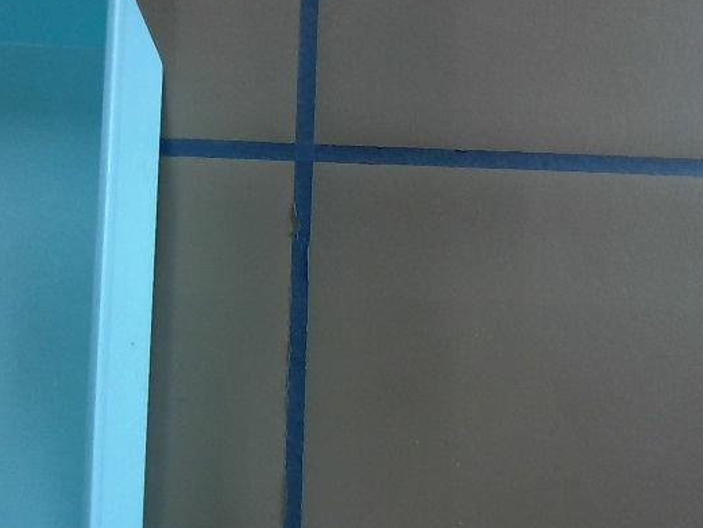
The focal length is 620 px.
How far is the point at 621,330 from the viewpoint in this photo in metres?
0.355

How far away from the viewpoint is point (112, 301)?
247 millimetres

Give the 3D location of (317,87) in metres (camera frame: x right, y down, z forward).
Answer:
(-0.019, -0.100, 0.358)

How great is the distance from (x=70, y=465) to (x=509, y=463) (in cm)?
24.2

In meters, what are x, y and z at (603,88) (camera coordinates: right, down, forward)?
(0.147, -0.102, 0.363)

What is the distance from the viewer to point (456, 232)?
35.6 centimetres

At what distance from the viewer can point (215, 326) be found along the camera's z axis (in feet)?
1.143

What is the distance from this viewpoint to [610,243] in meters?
0.358

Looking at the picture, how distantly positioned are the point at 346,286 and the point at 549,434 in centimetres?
14.3

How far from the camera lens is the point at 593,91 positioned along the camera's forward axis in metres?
0.363

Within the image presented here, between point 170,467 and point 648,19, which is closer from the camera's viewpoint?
point 170,467

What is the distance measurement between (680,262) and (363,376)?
0.642 feet

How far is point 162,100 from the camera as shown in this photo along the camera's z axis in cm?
35.4

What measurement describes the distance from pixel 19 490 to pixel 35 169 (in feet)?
0.573

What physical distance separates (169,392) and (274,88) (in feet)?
0.590

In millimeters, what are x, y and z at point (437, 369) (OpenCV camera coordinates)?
(49, 60, 351)

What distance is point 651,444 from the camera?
35.2cm

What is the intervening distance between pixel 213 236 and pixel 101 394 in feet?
0.437

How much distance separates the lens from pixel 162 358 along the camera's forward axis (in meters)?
0.346
